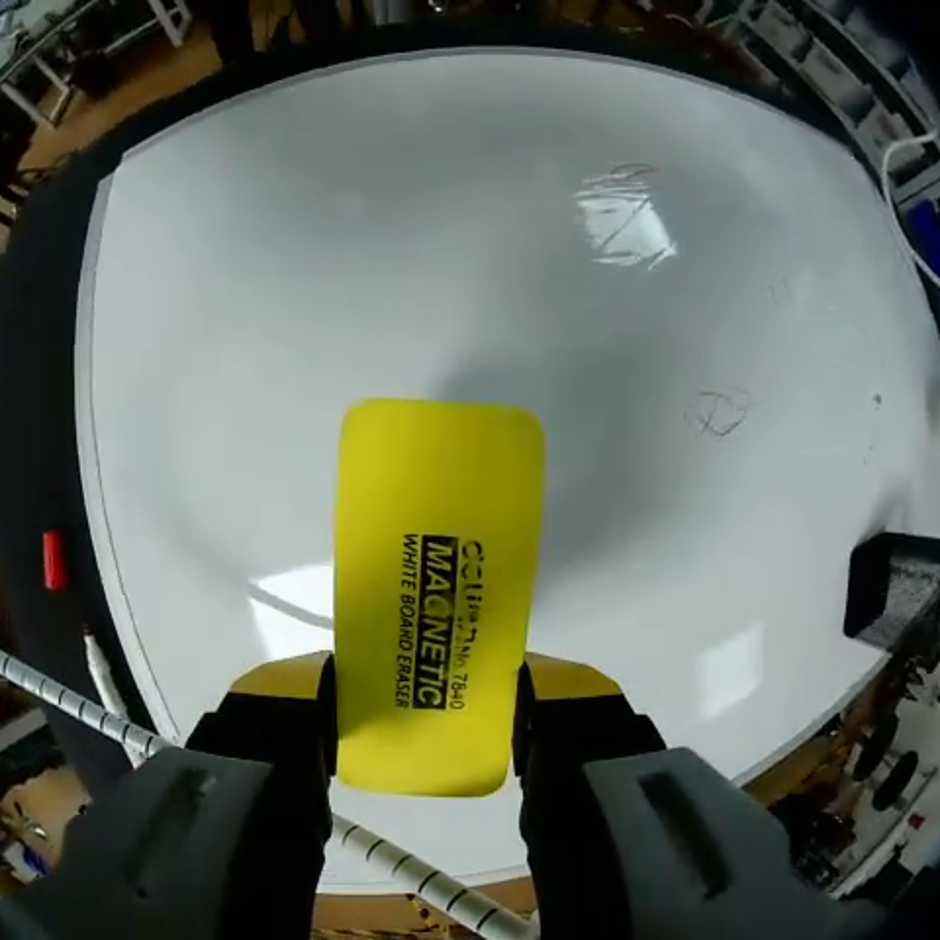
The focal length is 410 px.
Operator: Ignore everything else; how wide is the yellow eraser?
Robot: Approximately 4.3 centimeters
